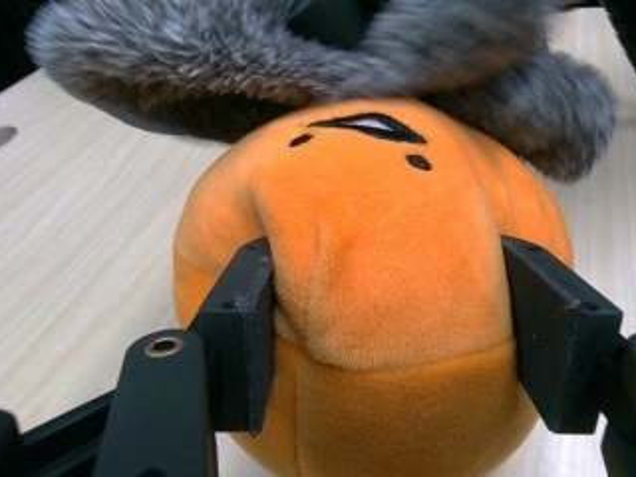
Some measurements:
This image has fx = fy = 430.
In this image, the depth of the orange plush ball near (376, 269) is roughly 2.9 in.
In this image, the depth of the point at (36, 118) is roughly 16.5 in.
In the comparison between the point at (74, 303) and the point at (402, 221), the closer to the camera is the point at (402, 221).
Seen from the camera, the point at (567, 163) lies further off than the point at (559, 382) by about 2.0 in.
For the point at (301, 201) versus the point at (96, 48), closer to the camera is the point at (301, 201).
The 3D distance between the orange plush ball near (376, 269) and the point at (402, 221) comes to 0.4 in.
